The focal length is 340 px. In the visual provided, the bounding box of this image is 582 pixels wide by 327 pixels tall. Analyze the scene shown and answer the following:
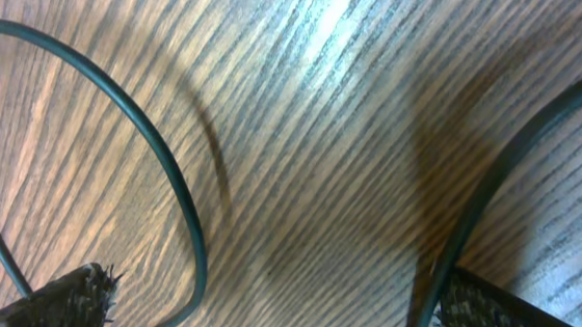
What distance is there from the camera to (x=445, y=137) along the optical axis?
91mm

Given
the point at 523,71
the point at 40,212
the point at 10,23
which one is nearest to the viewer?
the point at 523,71

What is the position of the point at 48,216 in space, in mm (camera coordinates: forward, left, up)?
(148, 110, -24)

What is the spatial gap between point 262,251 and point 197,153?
4.1 cm

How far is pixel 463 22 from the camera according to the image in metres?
0.083

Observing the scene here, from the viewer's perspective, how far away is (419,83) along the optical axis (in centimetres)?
9.0

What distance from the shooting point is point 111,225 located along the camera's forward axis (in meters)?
0.137

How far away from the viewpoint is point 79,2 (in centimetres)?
11.4

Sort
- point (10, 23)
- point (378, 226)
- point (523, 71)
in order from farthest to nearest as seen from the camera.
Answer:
point (10, 23) → point (378, 226) → point (523, 71)

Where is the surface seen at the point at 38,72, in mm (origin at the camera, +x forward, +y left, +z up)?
(128, 99, 36)

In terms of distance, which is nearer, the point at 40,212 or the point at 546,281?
the point at 546,281

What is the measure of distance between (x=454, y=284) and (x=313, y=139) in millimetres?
55

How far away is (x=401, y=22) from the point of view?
87 millimetres

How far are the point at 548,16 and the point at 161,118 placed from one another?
0.369 ft

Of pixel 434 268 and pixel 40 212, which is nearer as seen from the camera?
pixel 434 268

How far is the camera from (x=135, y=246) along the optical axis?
0.136 meters

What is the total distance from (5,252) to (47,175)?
2.33 inches

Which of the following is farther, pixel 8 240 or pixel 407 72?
pixel 8 240

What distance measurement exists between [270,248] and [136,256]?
6.1cm

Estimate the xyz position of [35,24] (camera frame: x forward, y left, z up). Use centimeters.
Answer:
(12.2, 9.7, 5.3)

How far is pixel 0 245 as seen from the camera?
163 millimetres

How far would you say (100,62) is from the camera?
0.387ft

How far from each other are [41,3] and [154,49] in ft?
0.170
